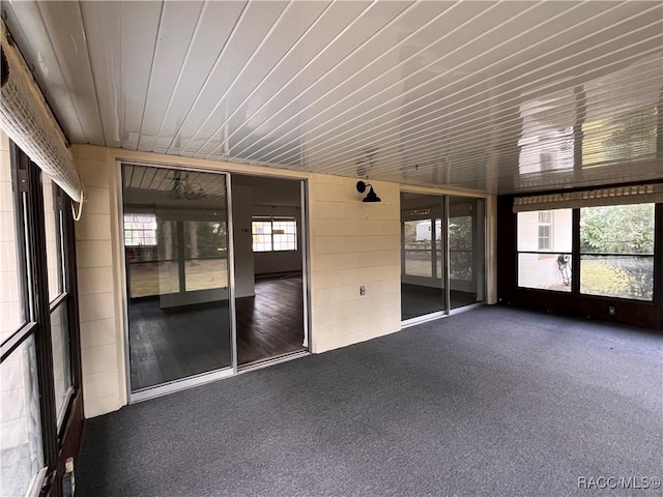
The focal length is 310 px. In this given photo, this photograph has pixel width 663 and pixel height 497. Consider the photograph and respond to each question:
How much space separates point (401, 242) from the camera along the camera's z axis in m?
4.97

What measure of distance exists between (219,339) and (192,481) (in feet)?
5.58

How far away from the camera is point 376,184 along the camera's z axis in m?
4.55

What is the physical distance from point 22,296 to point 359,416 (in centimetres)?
229

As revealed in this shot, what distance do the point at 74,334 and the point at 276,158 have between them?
2322 millimetres

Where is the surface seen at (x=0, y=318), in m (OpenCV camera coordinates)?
(-1.42, 0.30, 1.35)

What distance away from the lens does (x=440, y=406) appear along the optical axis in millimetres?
2668

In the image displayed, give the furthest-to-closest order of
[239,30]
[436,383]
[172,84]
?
[436,383], [172,84], [239,30]

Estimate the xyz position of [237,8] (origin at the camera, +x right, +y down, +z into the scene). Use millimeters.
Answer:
(-329, -841, 1101)

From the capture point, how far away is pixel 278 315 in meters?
5.70

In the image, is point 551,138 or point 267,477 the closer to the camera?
point 267,477

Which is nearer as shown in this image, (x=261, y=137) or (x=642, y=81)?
(x=642, y=81)

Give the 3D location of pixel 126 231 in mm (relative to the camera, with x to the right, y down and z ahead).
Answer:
(-1887, -158, 2896)

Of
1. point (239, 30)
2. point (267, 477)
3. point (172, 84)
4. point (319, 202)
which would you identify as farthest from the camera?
point (319, 202)

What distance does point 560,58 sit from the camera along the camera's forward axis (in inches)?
58.2

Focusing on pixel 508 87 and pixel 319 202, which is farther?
pixel 319 202

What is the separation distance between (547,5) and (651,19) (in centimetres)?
46

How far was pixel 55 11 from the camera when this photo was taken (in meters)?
1.08

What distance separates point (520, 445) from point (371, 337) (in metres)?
2.43

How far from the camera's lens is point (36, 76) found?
151cm

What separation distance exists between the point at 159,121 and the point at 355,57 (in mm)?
1482

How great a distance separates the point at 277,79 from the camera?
1614 mm

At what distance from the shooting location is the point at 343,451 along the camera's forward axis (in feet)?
7.02
